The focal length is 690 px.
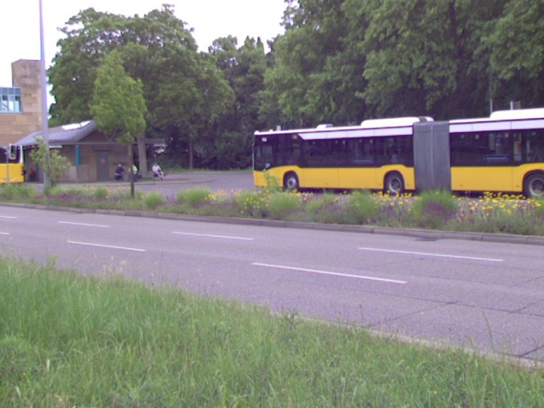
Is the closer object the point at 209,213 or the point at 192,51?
the point at 209,213

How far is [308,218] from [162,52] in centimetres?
3014

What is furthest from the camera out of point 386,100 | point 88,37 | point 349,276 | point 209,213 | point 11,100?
point 11,100

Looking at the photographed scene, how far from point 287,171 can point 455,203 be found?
15.7 m

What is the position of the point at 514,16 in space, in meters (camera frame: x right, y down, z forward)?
(9.17, -6.88, 25.59)

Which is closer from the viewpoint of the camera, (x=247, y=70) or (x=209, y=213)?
(x=209, y=213)

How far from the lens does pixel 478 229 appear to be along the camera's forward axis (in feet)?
50.0

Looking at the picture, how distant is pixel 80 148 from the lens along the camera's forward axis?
54356mm

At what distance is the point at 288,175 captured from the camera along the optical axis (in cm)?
3214

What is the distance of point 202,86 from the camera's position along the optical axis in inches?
2079

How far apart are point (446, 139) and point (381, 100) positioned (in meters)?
9.18

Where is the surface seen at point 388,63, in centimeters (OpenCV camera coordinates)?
(501, -591, 2940)

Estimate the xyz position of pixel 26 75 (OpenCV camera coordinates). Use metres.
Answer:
(-24.26, -12.32, 67.96)

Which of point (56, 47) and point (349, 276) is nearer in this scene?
point (349, 276)

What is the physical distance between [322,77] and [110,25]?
65.2 ft

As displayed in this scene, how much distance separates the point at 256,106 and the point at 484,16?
141ft

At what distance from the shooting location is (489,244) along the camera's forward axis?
1427 centimetres

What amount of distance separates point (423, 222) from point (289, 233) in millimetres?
3337

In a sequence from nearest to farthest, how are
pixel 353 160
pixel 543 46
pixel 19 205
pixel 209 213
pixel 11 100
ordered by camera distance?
pixel 209 213 < pixel 543 46 < pixel 353 160 < pixel 19 205 < pixel 11 100

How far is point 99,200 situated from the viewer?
1150 inches

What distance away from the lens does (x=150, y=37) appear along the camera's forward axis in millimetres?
48382

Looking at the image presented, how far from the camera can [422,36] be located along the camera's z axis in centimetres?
2957

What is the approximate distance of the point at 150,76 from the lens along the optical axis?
1959 inches
